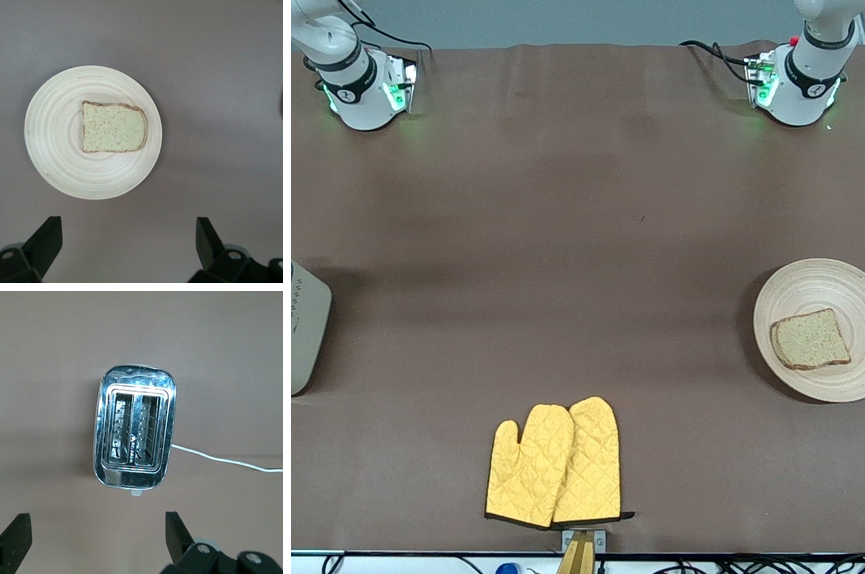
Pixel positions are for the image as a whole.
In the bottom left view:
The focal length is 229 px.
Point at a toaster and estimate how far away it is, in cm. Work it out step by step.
Position in the image: (135, 435)
Endpoints: (127, 489), (140, 365)
Span in pixels = sqrt((140 - 127)**2 + (489 - 365)**2) = 125 px
Physical span ~ 24.8 cm
Depth = focal length * physical span / span in pixels = 229 * 24.8 / 125 = 45.4 cm
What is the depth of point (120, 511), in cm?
65.6
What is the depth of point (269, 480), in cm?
65.0
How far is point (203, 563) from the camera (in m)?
0.094
